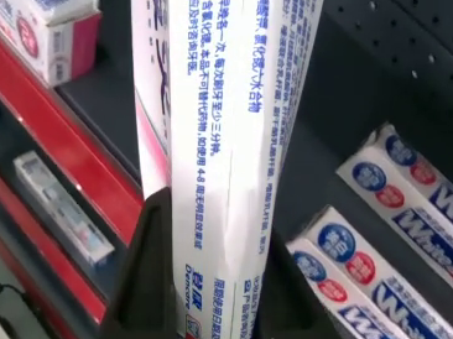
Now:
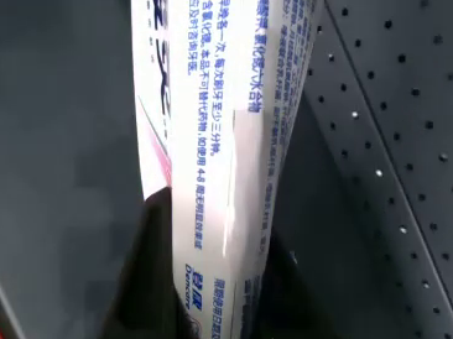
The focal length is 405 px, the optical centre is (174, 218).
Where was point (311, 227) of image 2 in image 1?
[396, 125]
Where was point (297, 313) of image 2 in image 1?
on the gripper
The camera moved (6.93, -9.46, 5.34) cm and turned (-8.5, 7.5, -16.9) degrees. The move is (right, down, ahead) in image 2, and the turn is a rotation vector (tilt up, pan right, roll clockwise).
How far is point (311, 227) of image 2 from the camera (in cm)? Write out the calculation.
In image 1: (396, 125)
Lens distortion: small
With the camera's turn undone = (396, 125) rotated by (8.5, -7.5, 16.9) degrees = (363, 128)
Parallax in y = 128 - 227 = -99 px
Pixels from centre = 128 - 218 = -90 px
Depth = (focal length * move down - pixels from centre * move ahead) / parallax = (405 * (-9.46) - (-90) * 5.34) / (-99) = (-3831.3 - (-480.6)) / (-99) = -3350.7 / (-99) = 33.8 cm
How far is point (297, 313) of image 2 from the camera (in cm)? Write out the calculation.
In image 1: it moves with the camera, so can't triangulate
Estimated depth: about 8.2 cm
